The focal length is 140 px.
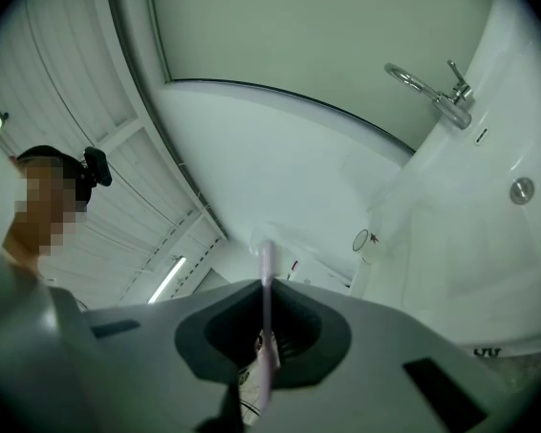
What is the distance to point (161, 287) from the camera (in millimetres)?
2230

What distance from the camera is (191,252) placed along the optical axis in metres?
3.366

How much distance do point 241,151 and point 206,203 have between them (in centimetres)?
209.1

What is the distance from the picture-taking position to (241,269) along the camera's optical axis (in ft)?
12.881

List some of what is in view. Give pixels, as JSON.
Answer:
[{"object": "pale pink toothbrush", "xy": [265, 262]}]

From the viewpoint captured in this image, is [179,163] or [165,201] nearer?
[179,163]

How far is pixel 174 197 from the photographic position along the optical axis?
6.747 ft

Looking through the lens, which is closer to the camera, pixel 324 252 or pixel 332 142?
pixel 332 142

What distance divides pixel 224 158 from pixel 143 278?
9.698ft

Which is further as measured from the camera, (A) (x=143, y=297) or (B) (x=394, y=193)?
(A) (x=143, y=297)

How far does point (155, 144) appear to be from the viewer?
1184mm

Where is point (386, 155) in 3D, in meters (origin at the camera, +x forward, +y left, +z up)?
(0.417, -0.423, 0.215)

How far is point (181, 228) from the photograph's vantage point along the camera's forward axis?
2.457 meters

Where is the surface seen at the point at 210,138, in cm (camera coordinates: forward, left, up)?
(92.3, 43.8, 57.4)

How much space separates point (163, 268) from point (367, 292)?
11.688ft

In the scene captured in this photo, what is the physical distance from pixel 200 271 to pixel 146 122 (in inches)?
159.58

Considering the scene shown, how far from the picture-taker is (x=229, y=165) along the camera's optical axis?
1089 millimetres

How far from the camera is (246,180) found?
1.114 meters
